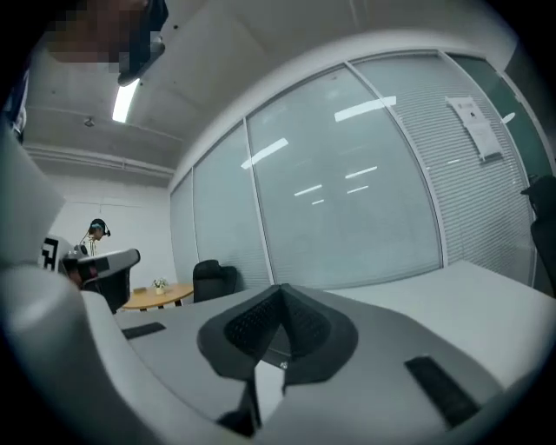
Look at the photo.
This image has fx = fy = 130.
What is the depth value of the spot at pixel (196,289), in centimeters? 106.9 cm
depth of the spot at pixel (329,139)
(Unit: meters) 0.743 m
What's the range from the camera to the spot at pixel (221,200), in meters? 1.245 m
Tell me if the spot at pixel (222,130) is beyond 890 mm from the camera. yes
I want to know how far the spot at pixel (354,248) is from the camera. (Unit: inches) 26.3 in
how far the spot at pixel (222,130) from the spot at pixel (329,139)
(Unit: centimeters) 127.9 cm
